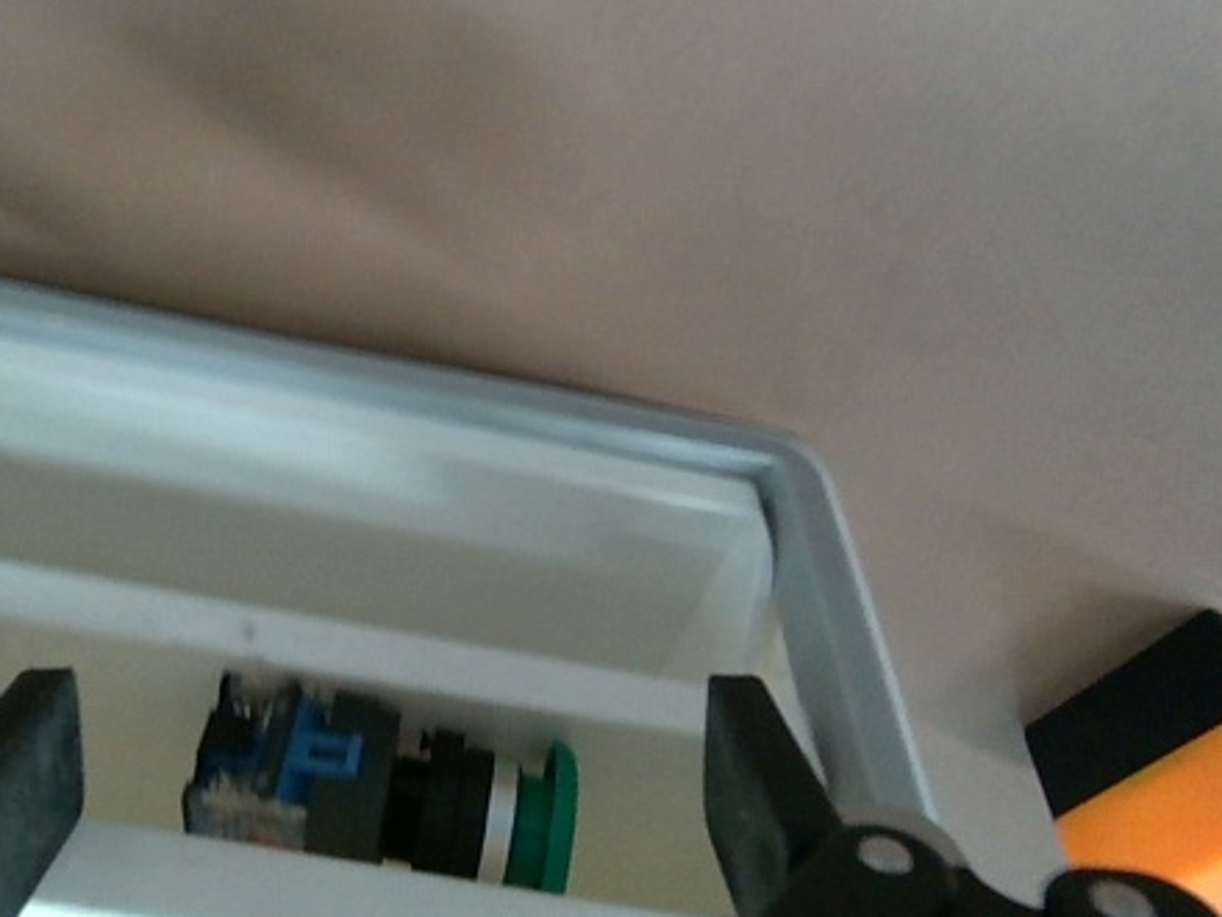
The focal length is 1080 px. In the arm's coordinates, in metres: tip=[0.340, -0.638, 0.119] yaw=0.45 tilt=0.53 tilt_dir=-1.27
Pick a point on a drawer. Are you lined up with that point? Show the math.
Drawer: pixel (262, 484)
Where the gripper would land: (461, 282)
Gap right in the picture ≈ -0.052 m
Gap up in the picture ≈ -0.052 m
Picture right, in the arm's axes = (cos(yaw), sin(yaw)) = (cos(0.45), sin(0.45)) = (0.900, 0.435)
Picture up, in the arm's axes = (-sin(yaw), cos(yaw)) = (-0.435, 0.900)
Move = gap right × picture right + gap up × picture up = -0.052 × (0.900, 0.435) + (-0.052) × (-0.435, 0.900) = (-0.024, -0.069) m
Goal = tip + move = (0.340, -0.638) + (-0.024, -0.069) = (0.316, -0.707) m
Length of the move = √((-0.024)² + (-0.069)²) = 0.073 m
Lined up (within 0.02 m)? 0.073 ≥ 0.02, so no
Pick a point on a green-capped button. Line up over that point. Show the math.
Green-capped button: pixel (398, 776)
Where the gripper would land: (461, 282)
Gap right in the picture ≈ -0.006 m
Gap up in the picture ≈ -0.053 m
Picture right, in the arm's axes = (cos(yaw), sin(yaw)) = (cos(0.45), sin(0.45)) = (0.900, 0.435)
Picture up, in the arm's axes = (-sin(yaw), cos(yaw)) = (-0.435, 0.900)
Move = gap right × picture right + gap up × picture up = -0.006 × (0.900, 0.435) + (-0.053) × (-0.435, 0.900) = (0.018, -0.050) m
Goal = tip + move = (0.340, -0.638) + (0.018, -0.050) = (0.358, -0.688) m
Length of the move = √(0.018² + (-0.050)²) = 0.053 m
Lined up to begin with (within 0.02 m)? 0.053 ≥ 0.02, so no
